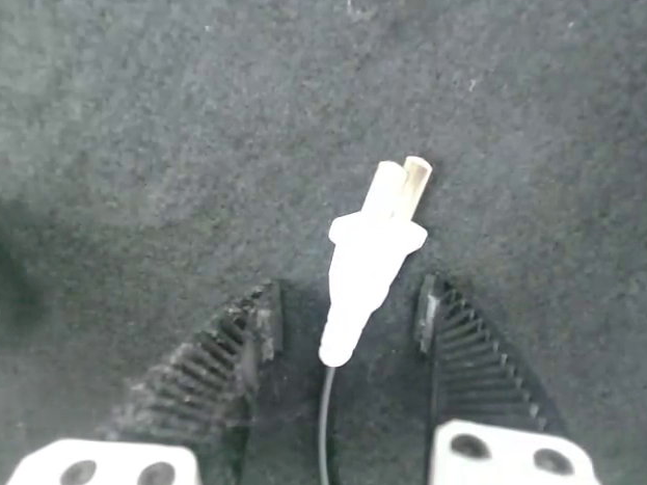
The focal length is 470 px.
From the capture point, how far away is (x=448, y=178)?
0.113 meters

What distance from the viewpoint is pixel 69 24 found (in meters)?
0.101

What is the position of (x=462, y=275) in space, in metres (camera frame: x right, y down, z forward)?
(0.035, 0.008, 0.121)

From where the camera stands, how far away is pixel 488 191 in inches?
4.49

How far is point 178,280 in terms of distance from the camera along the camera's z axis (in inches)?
4.72

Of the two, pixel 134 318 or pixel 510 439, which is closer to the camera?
pixel 510 439

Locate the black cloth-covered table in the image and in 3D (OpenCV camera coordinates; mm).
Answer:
[534,98], at (48, -33, 107)

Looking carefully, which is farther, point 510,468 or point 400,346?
point 400,346

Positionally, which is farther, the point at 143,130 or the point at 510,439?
the point at 143,130

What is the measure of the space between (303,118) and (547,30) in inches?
2.22

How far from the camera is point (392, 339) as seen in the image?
126 millimetres

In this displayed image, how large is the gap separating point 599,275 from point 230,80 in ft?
0.338

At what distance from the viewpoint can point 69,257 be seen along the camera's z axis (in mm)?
118

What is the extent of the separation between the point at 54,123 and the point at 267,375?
3.21 inches

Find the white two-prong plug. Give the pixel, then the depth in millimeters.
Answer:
[377, 252], 106 millimeters

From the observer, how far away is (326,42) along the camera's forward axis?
4.05 inches

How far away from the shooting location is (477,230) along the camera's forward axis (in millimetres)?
117

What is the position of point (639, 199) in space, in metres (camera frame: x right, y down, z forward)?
(0.077, -0.010, 0.115)
